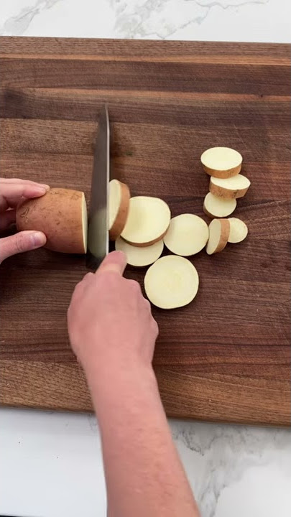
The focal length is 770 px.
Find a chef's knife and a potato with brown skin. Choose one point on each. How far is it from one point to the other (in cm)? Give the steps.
Chef's knife: at (99, 196), depth ≈ 89.2 cm
Potato with brown skin: at (57, 219), depth ≈ 85.8 cm
Offset across the image ≈ 5.4 cm
Depth offset = 89.2 − 85.8 = 3.4 cm
Straight-line distance = √(offset across the image² + depth offset²) = √(5.4² + 3.4²) = 6.4 cm
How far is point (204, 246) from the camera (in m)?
0.904
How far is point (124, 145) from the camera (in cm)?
96.5
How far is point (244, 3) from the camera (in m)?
1.108
